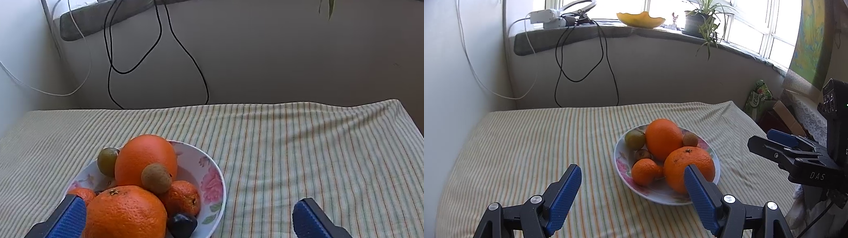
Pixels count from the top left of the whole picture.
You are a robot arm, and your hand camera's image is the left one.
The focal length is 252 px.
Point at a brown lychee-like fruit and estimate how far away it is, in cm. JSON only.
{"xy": [157, 178], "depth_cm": 21.0}
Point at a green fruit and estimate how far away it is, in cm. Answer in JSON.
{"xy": [108, 161], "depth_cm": 27.4}
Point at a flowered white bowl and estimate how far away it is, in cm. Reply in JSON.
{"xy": [213, 184], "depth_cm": 24.6}
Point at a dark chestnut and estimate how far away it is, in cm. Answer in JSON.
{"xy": [182, 227], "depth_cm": 19.7}
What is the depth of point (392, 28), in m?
0.383
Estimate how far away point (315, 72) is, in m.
0.507
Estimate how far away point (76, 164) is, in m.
0.354
